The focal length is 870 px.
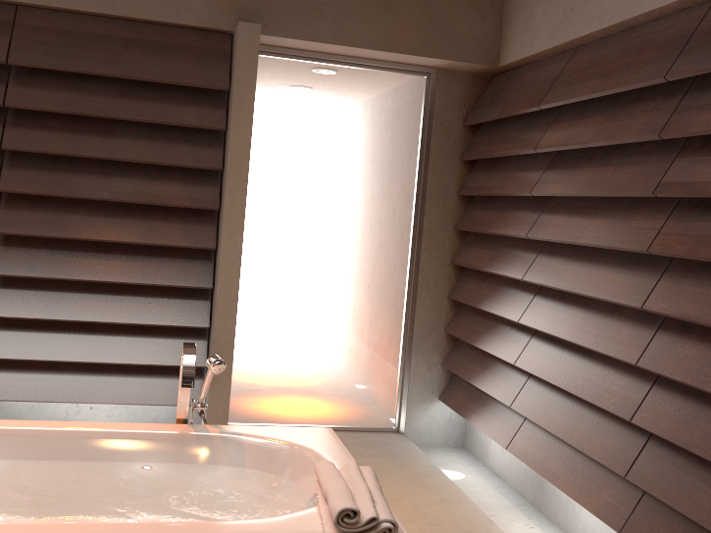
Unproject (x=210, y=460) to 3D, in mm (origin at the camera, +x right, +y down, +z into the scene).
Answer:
(-425, 570, 2580)

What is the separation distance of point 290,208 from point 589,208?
5.68 ft

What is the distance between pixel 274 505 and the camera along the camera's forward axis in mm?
2277

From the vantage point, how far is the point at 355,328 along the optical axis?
471cm

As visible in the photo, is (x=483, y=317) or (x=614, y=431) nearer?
(x=614, y=431)

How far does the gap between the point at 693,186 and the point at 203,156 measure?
7.64 ft

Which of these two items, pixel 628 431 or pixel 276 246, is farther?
pixel 276 246

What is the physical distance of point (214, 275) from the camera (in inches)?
168

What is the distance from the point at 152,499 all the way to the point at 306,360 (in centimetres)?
243

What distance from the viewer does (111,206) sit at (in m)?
4.12

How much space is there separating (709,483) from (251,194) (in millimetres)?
2734

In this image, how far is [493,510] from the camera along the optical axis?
3841 mm

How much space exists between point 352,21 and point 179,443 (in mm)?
2478

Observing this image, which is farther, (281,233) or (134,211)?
(281,233)

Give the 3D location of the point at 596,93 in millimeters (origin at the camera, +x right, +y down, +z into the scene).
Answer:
(911, -654, 3242)

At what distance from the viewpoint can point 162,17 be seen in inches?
161

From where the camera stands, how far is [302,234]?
4.60 metres

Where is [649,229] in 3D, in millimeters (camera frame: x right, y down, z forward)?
(991, -124, 2897)

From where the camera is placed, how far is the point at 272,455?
2563mm

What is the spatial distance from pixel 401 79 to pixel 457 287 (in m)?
1.16

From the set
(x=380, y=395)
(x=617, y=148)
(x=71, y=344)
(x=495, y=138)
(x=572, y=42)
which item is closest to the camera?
(x=617, y=148)

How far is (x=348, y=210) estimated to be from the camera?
4.65 m

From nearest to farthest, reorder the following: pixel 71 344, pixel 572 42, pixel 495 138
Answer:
1. pixel 572 42
2. pixel 71 344
3. pixel 495 138
